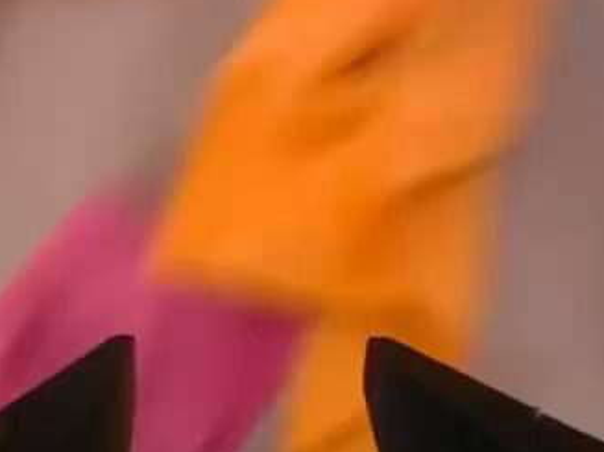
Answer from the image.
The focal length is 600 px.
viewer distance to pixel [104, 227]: 30.0 centimeters
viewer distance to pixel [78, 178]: 31.6 centimeters
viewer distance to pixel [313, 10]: 35.3 centimeters
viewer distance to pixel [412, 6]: 35.9 centimeters
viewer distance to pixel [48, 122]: 32.9 centimeters
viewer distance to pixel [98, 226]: 30.0 centimeters
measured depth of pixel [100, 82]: 34.4 centimeters
